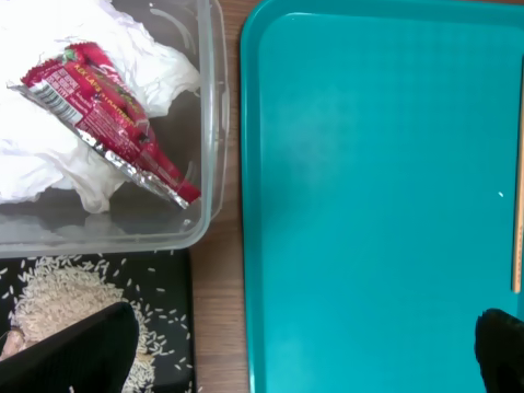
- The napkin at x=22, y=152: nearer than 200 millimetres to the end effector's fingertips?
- No
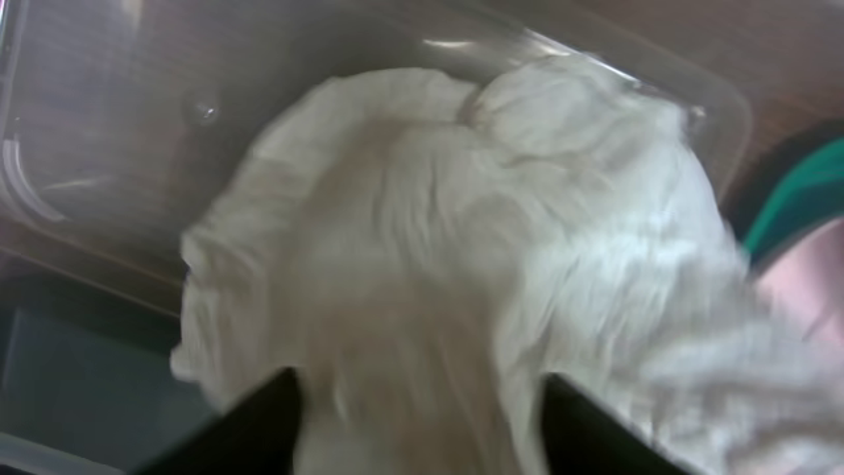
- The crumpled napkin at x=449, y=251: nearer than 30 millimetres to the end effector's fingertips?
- No
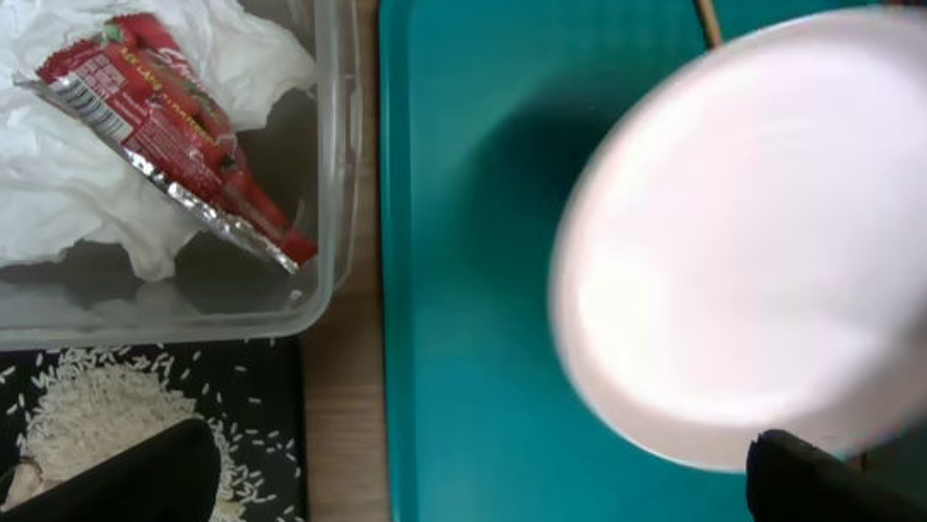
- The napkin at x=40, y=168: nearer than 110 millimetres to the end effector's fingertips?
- No
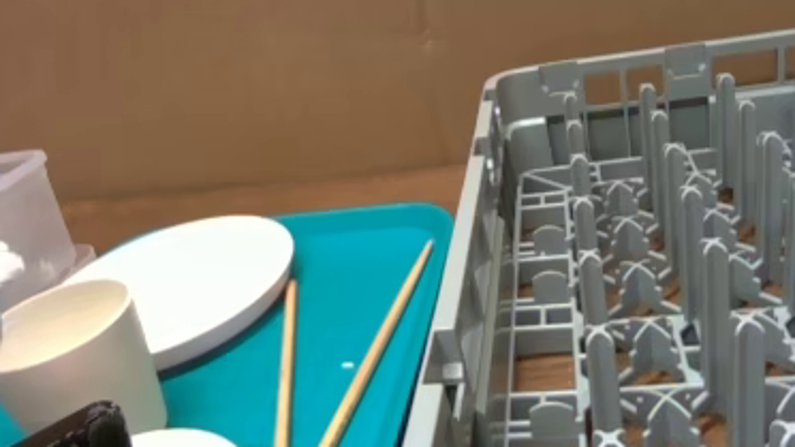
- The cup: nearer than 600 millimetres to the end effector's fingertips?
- Yes
